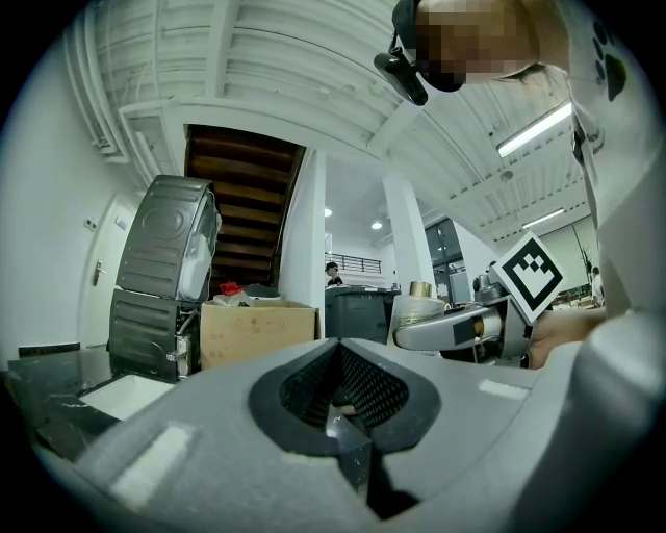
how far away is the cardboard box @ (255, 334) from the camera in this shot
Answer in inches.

Roughly 23.3 in

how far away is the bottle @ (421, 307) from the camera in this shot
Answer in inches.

Roughly 6.0 in

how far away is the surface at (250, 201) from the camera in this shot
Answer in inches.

Roughly 68.2 in

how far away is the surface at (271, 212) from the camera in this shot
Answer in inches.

Roughly 75.9 in

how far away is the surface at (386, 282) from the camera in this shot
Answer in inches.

Roughly 257.6 in

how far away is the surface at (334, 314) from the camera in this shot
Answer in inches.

Roughly 47.0 in

